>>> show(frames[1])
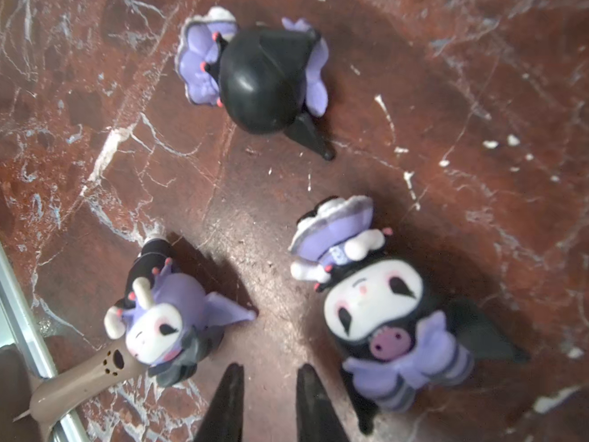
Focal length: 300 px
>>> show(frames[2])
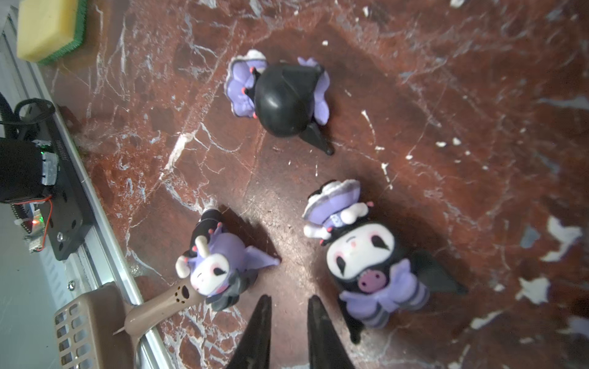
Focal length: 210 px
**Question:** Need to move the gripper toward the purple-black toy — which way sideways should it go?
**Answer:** right

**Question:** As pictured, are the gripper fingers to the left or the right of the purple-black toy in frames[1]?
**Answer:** left

